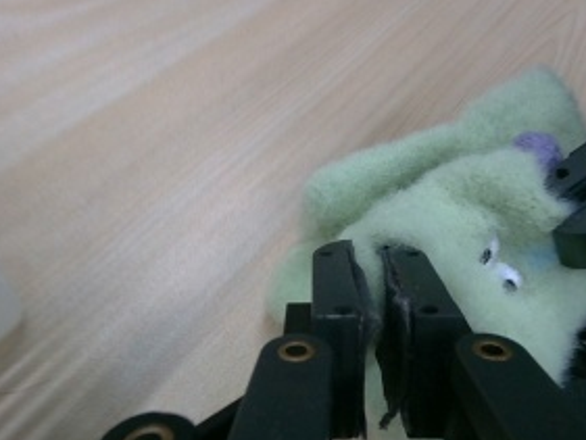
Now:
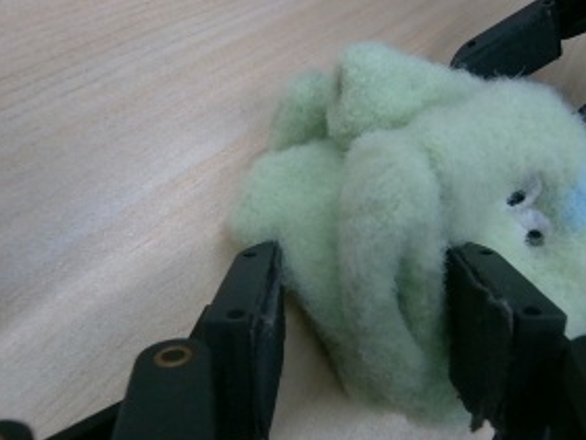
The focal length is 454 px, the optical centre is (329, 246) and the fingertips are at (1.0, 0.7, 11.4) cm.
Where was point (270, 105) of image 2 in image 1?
[291, 204]
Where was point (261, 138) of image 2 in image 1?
[290, 233]
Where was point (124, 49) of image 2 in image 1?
[176, 189]
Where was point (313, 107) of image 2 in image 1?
[313, 214]
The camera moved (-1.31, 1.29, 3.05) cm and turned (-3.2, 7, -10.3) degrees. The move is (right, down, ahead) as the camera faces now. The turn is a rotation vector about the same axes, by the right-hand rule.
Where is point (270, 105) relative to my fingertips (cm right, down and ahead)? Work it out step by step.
Same point in image 1: (291, 204)
Lens distortion: small
With the camera's turn undone = (291, 204) rotated by (3.2, -7, 10.3) degrees = (245, 166)
Parallax in y = 166 − 105 = 61 px
Pixels from centre = 166 − 246 = -80 px
Depth = (focal length × move down − pixels from centre × move ahead) ÷ parallax = (454 × 1.29 − (-80) × 3.05) ÷ 61 = (585.66 − (-244)) ÷ 61 = 829.66 ÷ 61 = 13.6 cm
Right of the camera = (x − centre x) × depth ÷ focal length = (270 − 329) × 13.6 ÷ 454 = -1.8 cm
Down from the camera = (y − centre y) × depth ÷ focal length = (105 − 246) × 13.6 ÷ 454 = -4.2 cm
Offset = (right, down, depth) − fingertips = (-1.8, -4.2, 13.6) − (1.0, 0.7, 11.4) = (-2.8, -4.9, 2.2) cm
Between the fingers? no
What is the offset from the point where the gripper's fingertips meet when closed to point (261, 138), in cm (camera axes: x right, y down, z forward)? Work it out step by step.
Same point in image 1: (290, 233)
Lens distortion: small
With the camera's turn undone = (290, 233) rotated by (3.2, -7, 10.3) degrees = (239, 195)
Parallax in y = 195 − 138 = 57 px
Pixels from centre = 195 − 246 = -51 px
Depth = (focal length × move down − pixels from centre × move ahead) ÷ parallax = (454 × 1.29 − (-51) × 3.05) ÷ 57 = (585.66 − (-155.55)) ÷ 57 = 741.21 ÷ 57 = 13.0 cm
Right of the camera = (x − centre x) × depth ÷ focal length = (261 − 329) × 13.0 ÷ 454 = -1.9 cm
Down from the camera = (y − centre y) × depth ÷ focal length = (138 − 246) × 13.0 ÷ 454 = -3.1 cm
Offset = (right, down, depth) − fingertips = (-1.9, -3.1, 13.0) − (1.0, 0.7, 11.4) = (-2.9, -3.8, 1.6) cm
Between the fingers? no
